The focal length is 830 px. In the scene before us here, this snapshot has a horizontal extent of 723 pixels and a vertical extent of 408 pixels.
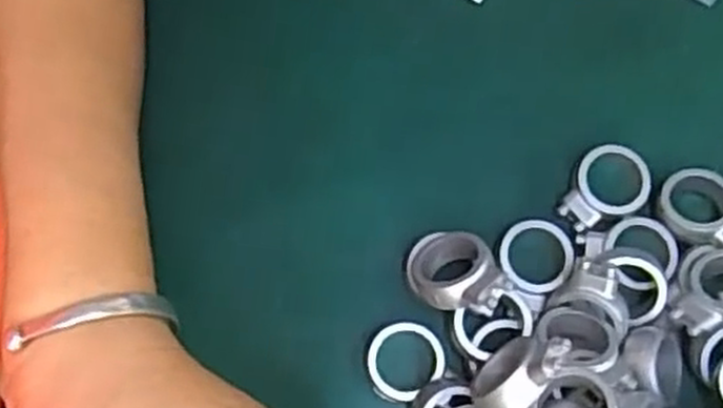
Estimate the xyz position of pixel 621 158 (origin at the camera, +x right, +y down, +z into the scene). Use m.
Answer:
(0.091, -0.016, 0.291)

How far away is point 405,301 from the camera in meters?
0.280

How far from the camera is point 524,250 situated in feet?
0.926

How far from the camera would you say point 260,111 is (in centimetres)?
31.2

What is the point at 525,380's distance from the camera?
235mm

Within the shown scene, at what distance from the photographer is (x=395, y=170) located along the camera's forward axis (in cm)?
29.8

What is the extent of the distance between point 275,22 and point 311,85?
0.097 feet

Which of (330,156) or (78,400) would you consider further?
(330,156)

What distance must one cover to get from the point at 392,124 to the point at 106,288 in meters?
0.128

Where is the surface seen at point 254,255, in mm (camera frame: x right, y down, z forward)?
(-37, 18, 290)

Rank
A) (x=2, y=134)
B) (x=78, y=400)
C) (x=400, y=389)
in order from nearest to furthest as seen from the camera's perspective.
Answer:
(x=78, y=400) → (x=2, y=134) → (x=400, y=389)

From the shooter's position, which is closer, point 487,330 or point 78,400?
point 78,400

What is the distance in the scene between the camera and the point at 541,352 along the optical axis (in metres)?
0.235

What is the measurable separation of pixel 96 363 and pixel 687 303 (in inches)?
7.14

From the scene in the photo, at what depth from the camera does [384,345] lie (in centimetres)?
27.1

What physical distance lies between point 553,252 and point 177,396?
14.0 centimetres

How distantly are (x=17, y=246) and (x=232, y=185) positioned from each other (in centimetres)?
9.7

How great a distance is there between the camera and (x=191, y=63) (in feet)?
1.032

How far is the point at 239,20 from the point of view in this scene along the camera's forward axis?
0.321 meters

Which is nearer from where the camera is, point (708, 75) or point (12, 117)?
point (12, 117)

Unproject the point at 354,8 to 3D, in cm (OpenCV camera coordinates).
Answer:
(-0.3, -7.5, 32.2)

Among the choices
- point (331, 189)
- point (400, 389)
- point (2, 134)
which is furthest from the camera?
point (331, 189)

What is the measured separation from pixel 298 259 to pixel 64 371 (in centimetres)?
10.2
